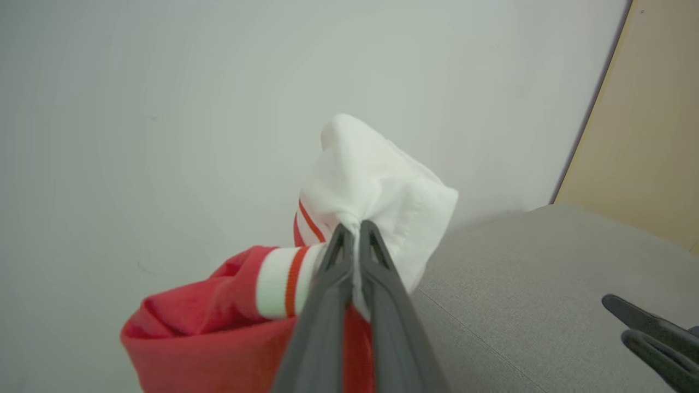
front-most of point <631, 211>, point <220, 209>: point <220, 209>
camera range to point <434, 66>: 635 mm
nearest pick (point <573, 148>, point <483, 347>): point <483, 347>
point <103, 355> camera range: 450 mm
